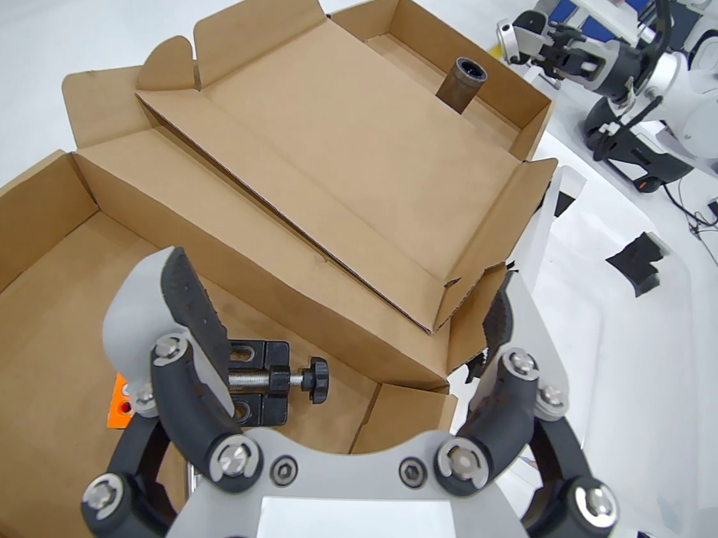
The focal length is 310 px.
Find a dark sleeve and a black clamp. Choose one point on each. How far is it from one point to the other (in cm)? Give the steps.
Dark sleeve: pixel (460, 88), depth ≈ 43.0 cm
Black clamp: pixel (262, 382), depth ≈ 20.1 cm
Gap in the image plane ≈ 39.4 cm
Depth gap = 43.0 - 20.1 = 22.9 cm
Distance = √(gap in the image plane² + depth gap²) = √(39.4² + 22.9²) = 45.6 cm
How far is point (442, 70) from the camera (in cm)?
53.4
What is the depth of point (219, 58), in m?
0.295
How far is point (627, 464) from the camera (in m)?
0.297
